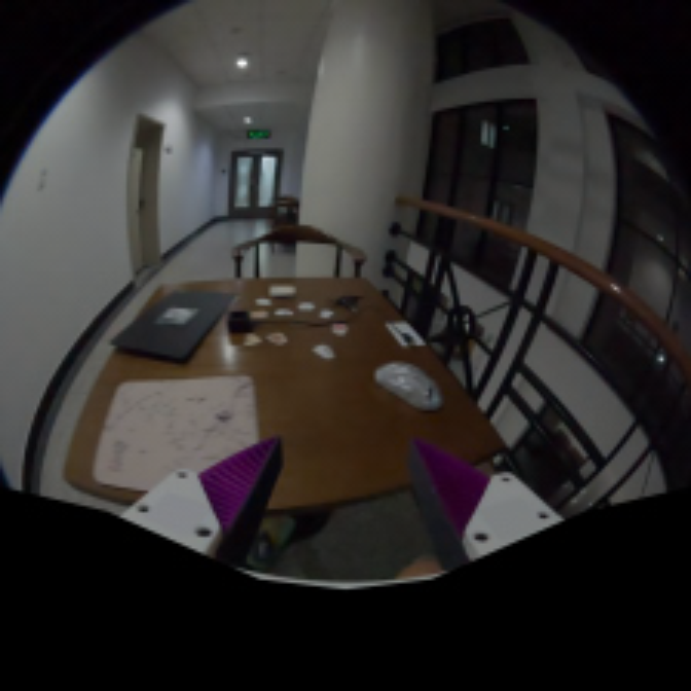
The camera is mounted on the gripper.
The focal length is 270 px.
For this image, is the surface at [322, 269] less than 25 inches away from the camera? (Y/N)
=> N
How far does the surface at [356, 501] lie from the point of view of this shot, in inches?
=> 8.5 inches
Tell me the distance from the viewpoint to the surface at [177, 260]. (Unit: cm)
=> 286.2 centimeters
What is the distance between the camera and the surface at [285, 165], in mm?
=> 4723 millimeters
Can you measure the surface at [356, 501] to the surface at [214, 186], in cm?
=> 631.2 centimeters
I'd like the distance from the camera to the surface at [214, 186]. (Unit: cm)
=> 457.6 centimeters
